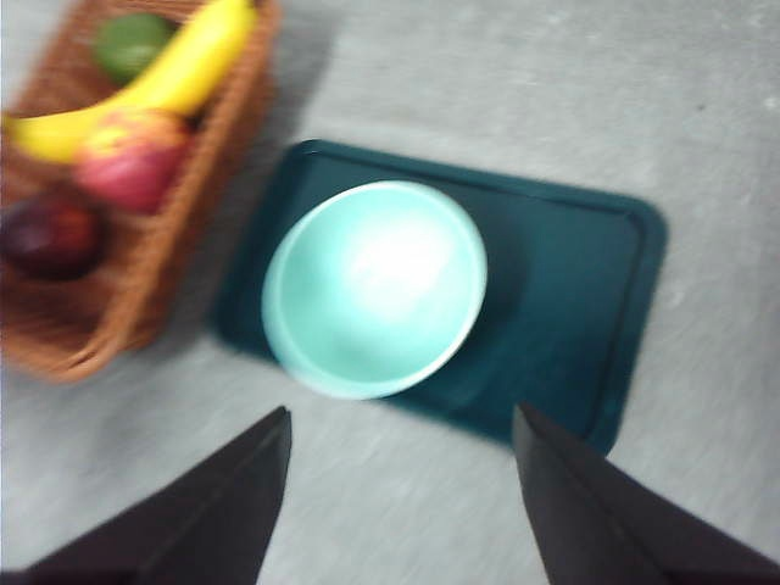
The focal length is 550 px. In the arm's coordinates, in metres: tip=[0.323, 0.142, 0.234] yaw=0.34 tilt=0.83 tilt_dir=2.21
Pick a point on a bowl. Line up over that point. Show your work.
Bowl: pixel (373, 288)
Going straight down, the gripper lands at: (511, 488)
Offset right in the image ≈ -0.078 m
Offset up in the image ≈ 0.122 m
Image right, in the arm's axes = (cos(yaw), sin(yaw)) = (cos(0.34), sin(0.34)) = (0.943, 0.333)
Image up, in the arm's axes = (-sin(yaw), cos(yaw)) = (-0.333, 0.943)
Move = offset right × image right + offset up × image up = -0.078 × (0.943, 0.333) + 0.122 × (-0.333, 0.943) = (-0.114, 0.089) m
New position = tip + move = (0.323, 0.142) + (-0.114, 0.089) = (0.209, 0.231) m
Length of the move = √((-0.114)² + 0.089²) = 0.145 m
Already lined up (within 0.02 m)? 0.145 ≥ 0.02, so no
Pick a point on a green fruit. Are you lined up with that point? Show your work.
Green fruit: pixel (132, 39)
Going straight down, the gripper lands at: (511, 488)
Offset right in the image ≈ -0.252 m
Offset up in the image ≈ 0.318 m
Image right, in the arm's axes = (cos(yaw), sin(yaw)) = (cos(0.34), sin(0.34)) = (0.943, 0.333)
Image up, in the arm's axes = (-sin(yaw), cos(yaw)) = (-0.333, 0.943)
Move = offset right × image right + offset up × image up = -0.252 × (0.943, 0.333) + 0.318 × (-0.333, 0.943) = (-0.344, 0.216) m
New position = tip + move = (0.323, 0.142) + (-0.344, 0.216) = (-0.021, 0.358) m
Length of the move = √((-0.344)² + 0.216²) = 0.406 m
Lined up (within 0.02 m)? 0.406 ≥ 0.02, so no
